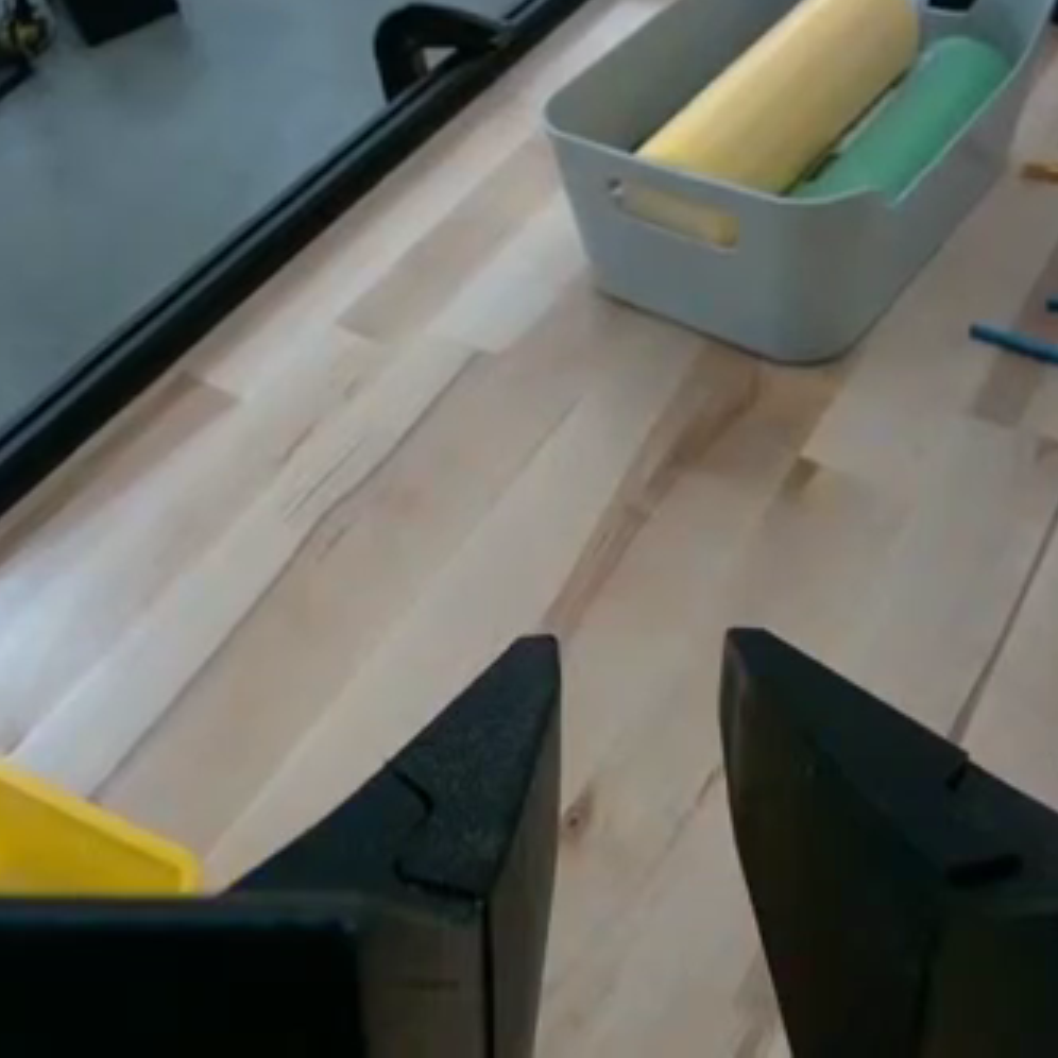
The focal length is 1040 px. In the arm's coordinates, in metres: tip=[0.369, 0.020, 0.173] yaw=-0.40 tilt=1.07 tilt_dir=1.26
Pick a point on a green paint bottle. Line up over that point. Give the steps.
Green paint bottle: pixel (916, 122)
Where the gripper would land: below the image
Gap right in the image ≈ 0.116 m
Gap up in the image ≈ 0.318 m
Image right, in the arm's axes = (cos(yaw), sin(yaw)) = (cos(-0.40), sin(-0.40)) = (0.921, -0.389)
Image up, in the arm's axes = (-sin(yaw), cos(yaw)) = (0.389, 0.921)
Move = gap right · image right + gap up · image up = 0.116 · (0.921, -0.389) + 0.318 · (0.389, 0.921) = (0.231, 0.248) m
New position = tip + move = (0.369, 0.020) + (0.231, 0.248) = (0.600, 0.268) m
Length of the move = √(0.231² + 0.248²) = 0.339 m
Lined up before the move (within 0.02 m)? 0.339 ≥ 0.02, so no
